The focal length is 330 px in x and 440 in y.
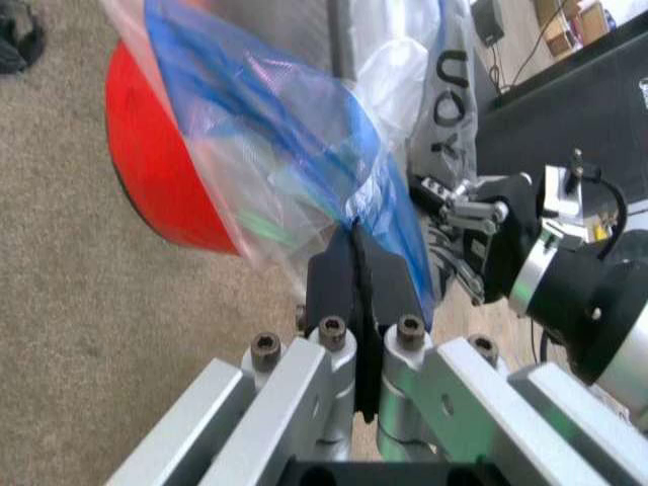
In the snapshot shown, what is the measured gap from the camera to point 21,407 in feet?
1.024

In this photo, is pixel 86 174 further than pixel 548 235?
Yes

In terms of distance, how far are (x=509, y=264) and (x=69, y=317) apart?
42.6 cm

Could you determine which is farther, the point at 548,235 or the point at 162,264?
the point at 162,264

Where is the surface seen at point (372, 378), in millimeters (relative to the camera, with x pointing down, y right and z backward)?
(30, 15, -97)

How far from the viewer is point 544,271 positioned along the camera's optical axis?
0.226 metres

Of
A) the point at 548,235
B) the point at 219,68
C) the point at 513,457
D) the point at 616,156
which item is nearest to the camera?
the point at 513,457

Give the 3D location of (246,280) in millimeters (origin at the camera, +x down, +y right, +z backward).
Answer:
(43, -117, -516)

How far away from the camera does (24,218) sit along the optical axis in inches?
13.40

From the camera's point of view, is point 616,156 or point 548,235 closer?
point 548,235

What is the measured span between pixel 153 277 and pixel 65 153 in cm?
14.3

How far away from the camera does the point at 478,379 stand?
0.067 metres

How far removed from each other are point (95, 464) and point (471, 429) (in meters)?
0.408

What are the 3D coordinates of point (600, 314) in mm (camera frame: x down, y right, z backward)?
(32, 174, -202)

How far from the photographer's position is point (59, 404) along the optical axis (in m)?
0.330

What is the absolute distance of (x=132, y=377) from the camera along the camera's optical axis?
1.245 feet

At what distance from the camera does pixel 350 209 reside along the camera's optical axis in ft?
0.449

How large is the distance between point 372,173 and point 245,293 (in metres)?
0.403

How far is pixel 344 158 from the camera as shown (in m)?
0.134

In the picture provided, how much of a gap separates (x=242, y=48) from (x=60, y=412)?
0.359 meters

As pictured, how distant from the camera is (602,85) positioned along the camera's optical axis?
57.7 cm

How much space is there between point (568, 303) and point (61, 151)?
49.9cm

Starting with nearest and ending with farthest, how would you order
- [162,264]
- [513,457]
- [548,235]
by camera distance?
[513,457] < [548,235] < [162,264]
